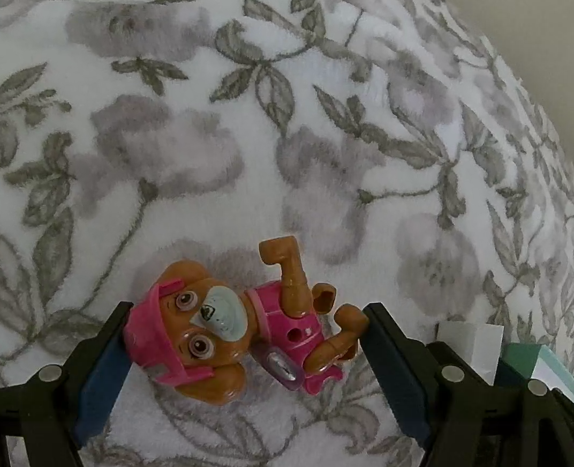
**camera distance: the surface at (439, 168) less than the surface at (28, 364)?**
no

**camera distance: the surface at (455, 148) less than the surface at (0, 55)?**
no

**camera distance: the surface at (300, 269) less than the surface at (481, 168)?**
yes

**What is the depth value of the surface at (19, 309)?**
0.096 m

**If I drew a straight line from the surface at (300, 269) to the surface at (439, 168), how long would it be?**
0.135 m

